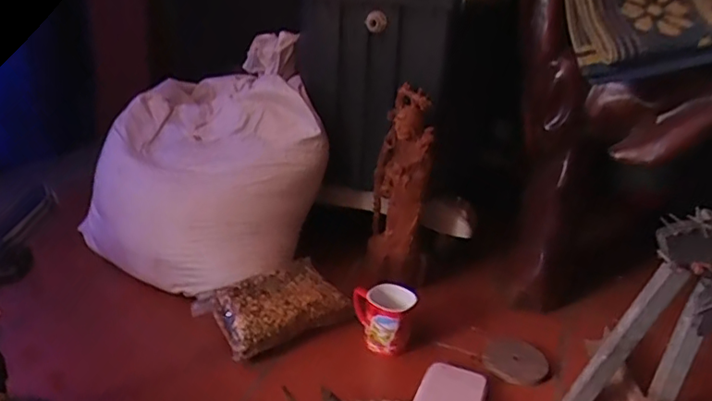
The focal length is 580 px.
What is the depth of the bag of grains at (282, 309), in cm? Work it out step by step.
Edge pixels: (192, 307), (353, 315)
Physical size ≈ 26.1 cm
Size in pixels = √((353 - 192)² + (315 - 307)²) = 161 px
Distance from the camera = focal length × physical size / size in pixels = 580 × 26.1 / 161 = 94.0 cm
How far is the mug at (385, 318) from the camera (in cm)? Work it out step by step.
Edge pixels: (385, 282), (385, 355)
Physical size ≈ 11.5 cm
Size in pixels = 355 - 282 = 73 px
Distance from the camera = focal length × physical size / size in pixels = 580 × 11.5 / 73 = 91.4 cm
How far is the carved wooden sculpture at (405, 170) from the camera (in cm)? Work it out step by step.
Edge pixels: (408, 83), (379, 281)
Physical size ≈ 35.7 cm
Size in pixels = √((408 - 379)² + (281 - 83)²) = 200 px
Distance from the camera = focal length × physical size / size in pixels = 580 × 35.7 / 200 = 103.5 cm
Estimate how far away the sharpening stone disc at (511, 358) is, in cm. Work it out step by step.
Edge pixels: (486, 345), (546, 376)
Physical size ≈ 10.6 cm
Size in pixels = √((546 - 486)² + (376 - 345)²) = 68 px
Distance from the camera = focal length × physical size / size in pixels = 580 × 10.6 / 68 = 90.4 cm
